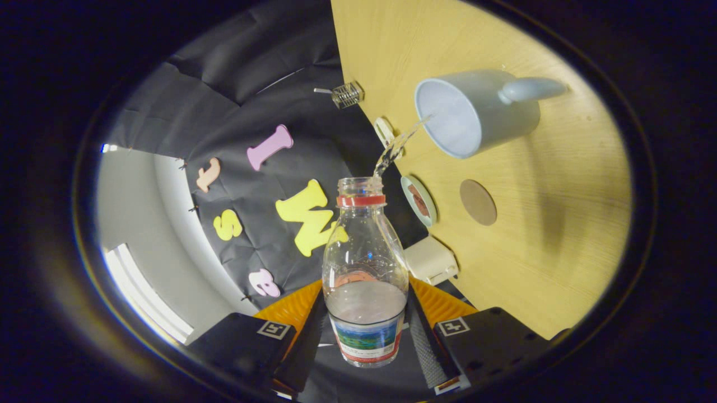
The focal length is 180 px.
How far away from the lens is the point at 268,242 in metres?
0.910

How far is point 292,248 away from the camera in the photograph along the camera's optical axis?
35.21 inches

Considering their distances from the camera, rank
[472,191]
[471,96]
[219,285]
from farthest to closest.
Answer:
[219,285]
[472,191]
[471,96]

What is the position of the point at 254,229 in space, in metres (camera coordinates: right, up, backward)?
(-0.625, -0.139, -0.909)

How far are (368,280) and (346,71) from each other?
2.464 ft

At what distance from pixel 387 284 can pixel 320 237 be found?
0.801m

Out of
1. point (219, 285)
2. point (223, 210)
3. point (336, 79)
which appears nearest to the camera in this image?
point (336, 79)

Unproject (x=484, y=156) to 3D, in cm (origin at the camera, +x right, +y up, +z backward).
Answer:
(18.4, 9.2, -22.7)

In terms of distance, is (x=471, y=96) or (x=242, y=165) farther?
(x=242, y=165)

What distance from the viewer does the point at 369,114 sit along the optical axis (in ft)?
2.111

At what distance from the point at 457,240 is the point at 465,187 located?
0.275 meters

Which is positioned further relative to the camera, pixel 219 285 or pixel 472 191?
pixel 219 285

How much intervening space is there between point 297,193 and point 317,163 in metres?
0.194

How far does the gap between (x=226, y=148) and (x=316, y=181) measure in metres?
0.694

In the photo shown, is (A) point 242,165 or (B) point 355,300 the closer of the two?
(B) point 355,300

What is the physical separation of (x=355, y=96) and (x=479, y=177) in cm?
50.2

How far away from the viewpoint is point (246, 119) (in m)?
0.790

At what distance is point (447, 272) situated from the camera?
0.536 meters

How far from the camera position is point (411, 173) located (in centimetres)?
61.6

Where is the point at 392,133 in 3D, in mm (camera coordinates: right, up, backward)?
(87, 265, -517)

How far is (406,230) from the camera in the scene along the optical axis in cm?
79.5

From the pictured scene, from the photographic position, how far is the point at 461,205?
0.400 metres

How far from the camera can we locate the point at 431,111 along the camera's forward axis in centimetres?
12.1
